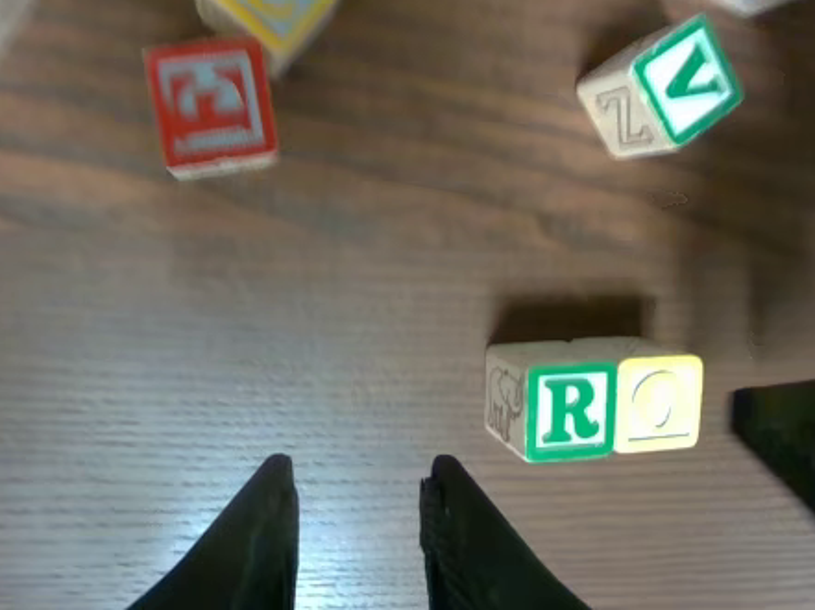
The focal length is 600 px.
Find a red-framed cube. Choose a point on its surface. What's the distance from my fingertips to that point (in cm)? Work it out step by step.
Where the fingertips would meet: at (349, 490), depth ≈ 9.5 cm
Red-framed cube: at (209, 74), depth ≈ 15.0 cm
Ahead = object depth - fingertip depth = 15.0 - 9.5 = 5.5 cm
Right of the fingertips ≈ -3.5 cm
Down from the fingertips ≈ -8.5 cm
Straight-line distance = sqrt(ahead^2 + right^2 + down^2) = sqrt(5.5^2 + (-3.5)^2 + (-8.5)^2) = 10.7 cm
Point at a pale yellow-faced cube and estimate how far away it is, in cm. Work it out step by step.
Position in the image: (660, 379)
Edge pixels: (658, 357), (658, 450)
Size in the image = 450 - 357 = 93 px
Physical size ≈ 3.0 cm
Distance from the camera = focal length * physical size / size in the image = 600 * 3.0 / 93 = 19.4 cm
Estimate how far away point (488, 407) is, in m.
0.20
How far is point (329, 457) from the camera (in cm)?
19.8
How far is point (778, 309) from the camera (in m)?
0.23
